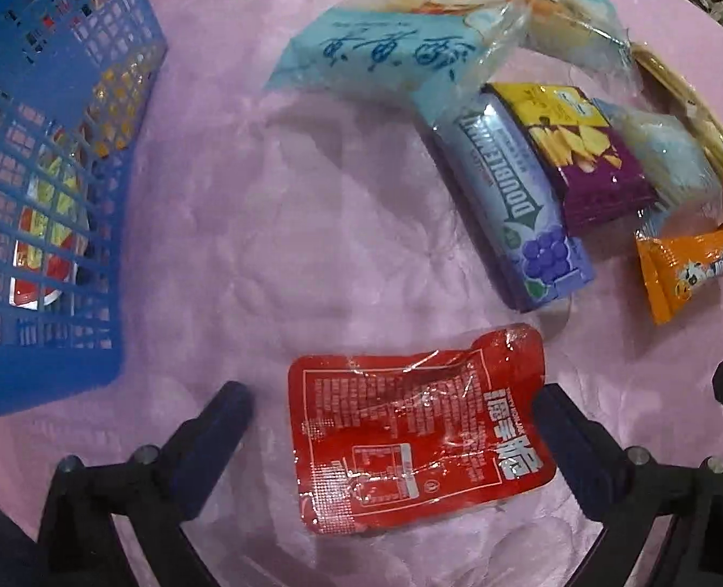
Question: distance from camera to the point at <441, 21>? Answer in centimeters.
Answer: 7.6cm

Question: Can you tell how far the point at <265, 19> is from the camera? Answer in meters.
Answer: 0.127m

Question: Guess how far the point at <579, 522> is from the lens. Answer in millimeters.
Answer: 82mm

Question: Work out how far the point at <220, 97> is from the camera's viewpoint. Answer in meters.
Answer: 0.117m

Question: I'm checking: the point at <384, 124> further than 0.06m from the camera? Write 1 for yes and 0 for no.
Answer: 1

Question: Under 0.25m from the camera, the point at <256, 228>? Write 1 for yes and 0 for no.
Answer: 1

